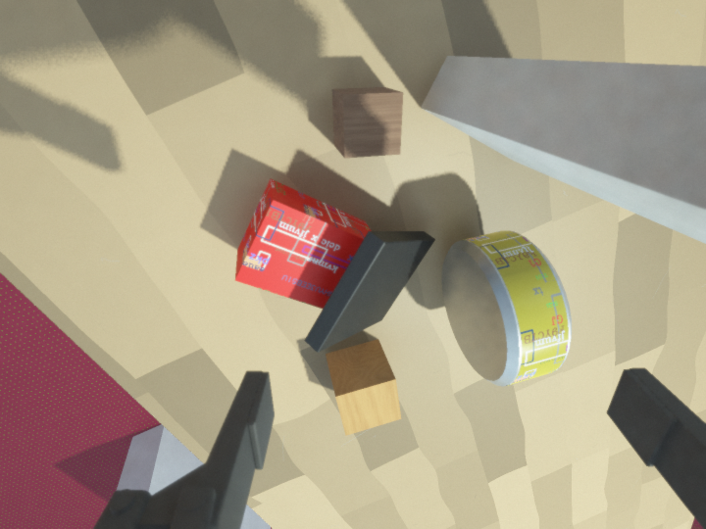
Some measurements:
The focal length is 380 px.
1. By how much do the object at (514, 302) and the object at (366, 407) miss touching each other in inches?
1.8 inches.
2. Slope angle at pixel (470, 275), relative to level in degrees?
90°.
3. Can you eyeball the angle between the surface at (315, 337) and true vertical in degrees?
42°.
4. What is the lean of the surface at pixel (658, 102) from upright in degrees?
0°.
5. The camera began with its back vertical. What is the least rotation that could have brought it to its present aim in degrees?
58°.
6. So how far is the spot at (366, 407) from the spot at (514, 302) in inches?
4.7 inches.
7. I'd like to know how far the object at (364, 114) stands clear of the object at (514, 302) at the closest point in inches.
2.5 inches.
